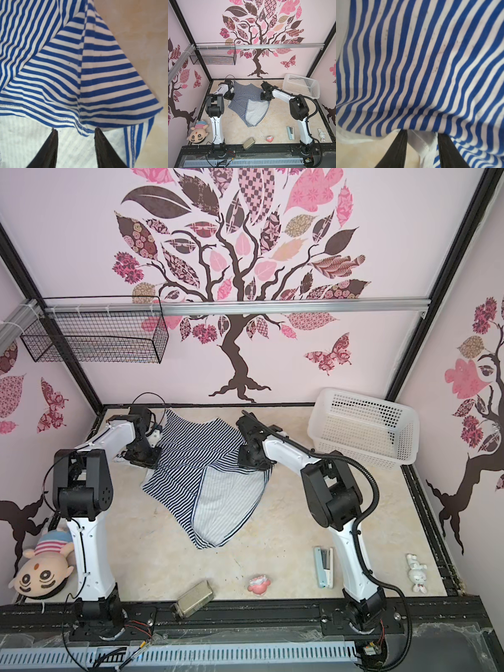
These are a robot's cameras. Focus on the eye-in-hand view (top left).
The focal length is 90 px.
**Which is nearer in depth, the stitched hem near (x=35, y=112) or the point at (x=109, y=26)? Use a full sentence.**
Depth-wise, of the stitched hem near (x=35, y=112) and the point at (x=109, y=26), the nearer is the point at (x=109, y=26).

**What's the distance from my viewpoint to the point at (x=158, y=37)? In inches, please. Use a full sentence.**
The depth of the point at (x=158, y=37) is 4.0 in.

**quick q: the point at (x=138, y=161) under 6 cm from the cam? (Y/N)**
N

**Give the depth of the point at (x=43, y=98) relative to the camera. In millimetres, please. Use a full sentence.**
The depth of the point at (x=43, y=98) is 128 mm.

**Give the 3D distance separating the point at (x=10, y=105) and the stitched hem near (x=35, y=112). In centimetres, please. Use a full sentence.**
The distance separating the point at (x=10, y=105) and the stitched hem near (x=35, y=112) is roughly 4.5 cm.

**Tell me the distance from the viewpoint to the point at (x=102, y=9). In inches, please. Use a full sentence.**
The range from the camera to the point at (x=102, y=9) is 4.1 in.

